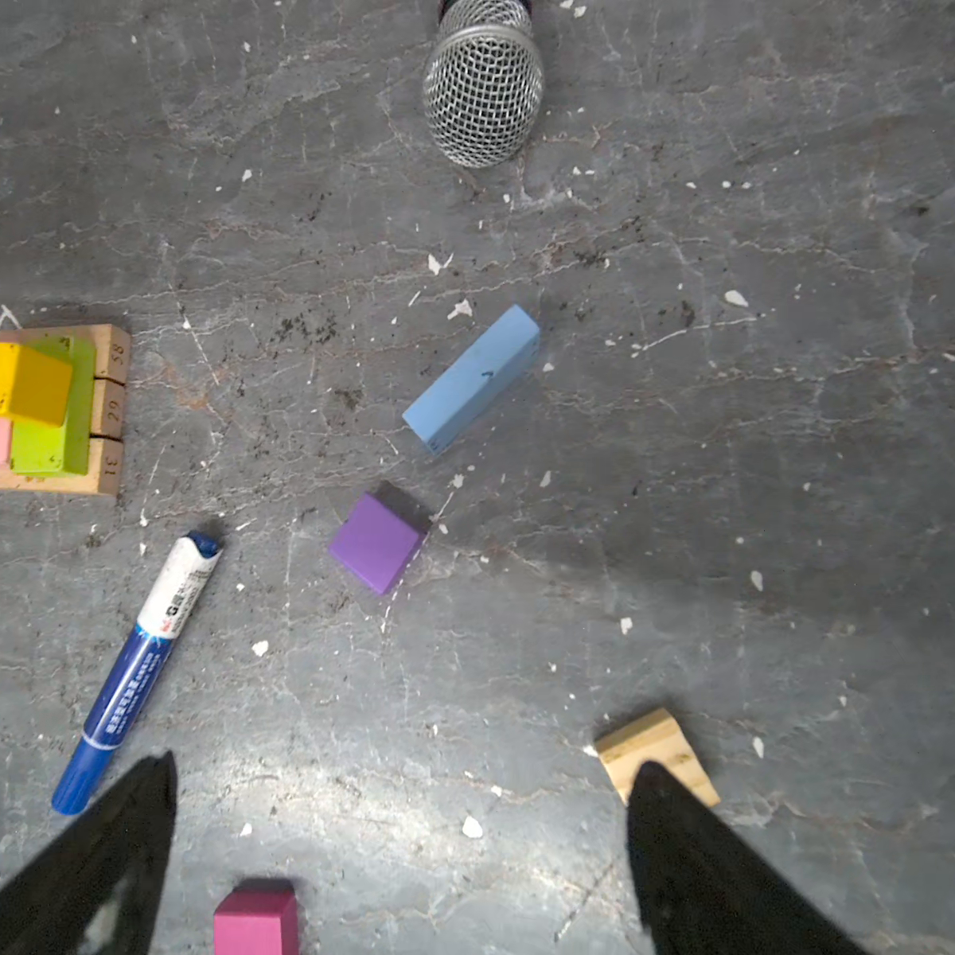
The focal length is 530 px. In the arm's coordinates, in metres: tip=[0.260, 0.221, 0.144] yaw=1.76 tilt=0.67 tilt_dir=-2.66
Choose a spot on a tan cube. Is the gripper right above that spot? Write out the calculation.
Tan cube: at (645, 741)
Where the gripper would land: (468, 664)
Error right in the picture ≈ 0.064 m
Error up in the picture ≈ -0.020 m
Picture right, in the arm's axes = (cos(yaw), sin(yaw)) = (cos(1.76), sin(1.76)) = (-0.188, 0.982)
Picture up, in the arm's axes = (-sin(yaw), cos(yaw)) = (-0.982, -0.188)
Move = error right × picture right + error up × picture up = 0.064 × (-0.188, 0.982) + (-0.020) × (-0.982, -0.188) = (0.008, 0.067) m
Goal = tip + move = (0.260, 0.221) + (0.008, 0.067) = (0.268, 0.288) m
Length of the move = √(0.008² + 0.067²) = 0.067 m
Lined up (within 0.02 m)? 0.067 ≥ 0.02, so no
